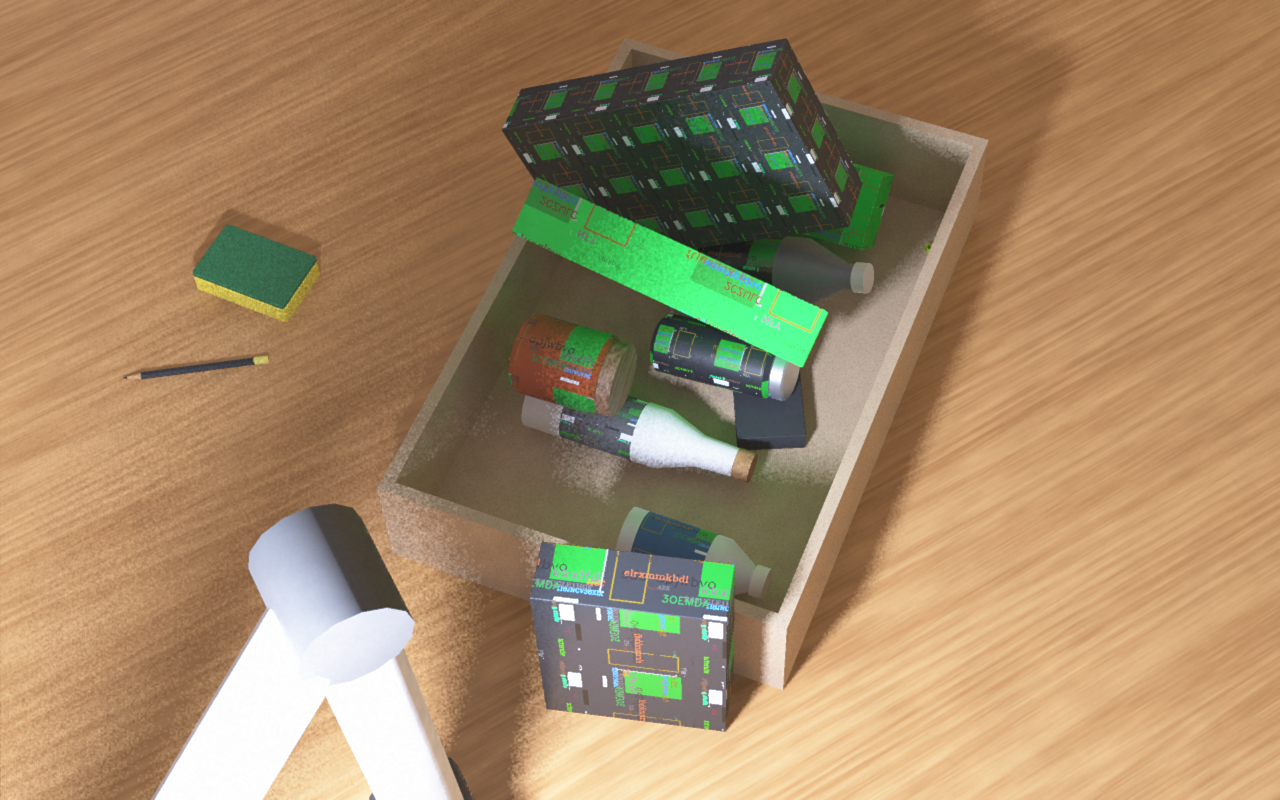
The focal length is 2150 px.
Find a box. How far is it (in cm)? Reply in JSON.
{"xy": [669, 272], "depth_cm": 190.3}
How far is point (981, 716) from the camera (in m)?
1.968
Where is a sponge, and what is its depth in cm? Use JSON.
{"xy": [256, 272], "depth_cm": 223.8}
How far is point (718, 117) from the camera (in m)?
2.007
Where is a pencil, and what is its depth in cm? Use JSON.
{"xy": [200, 368], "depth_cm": 220.0}
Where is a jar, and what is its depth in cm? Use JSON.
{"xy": [572, 365], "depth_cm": 202.9}
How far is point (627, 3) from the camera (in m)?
2.477
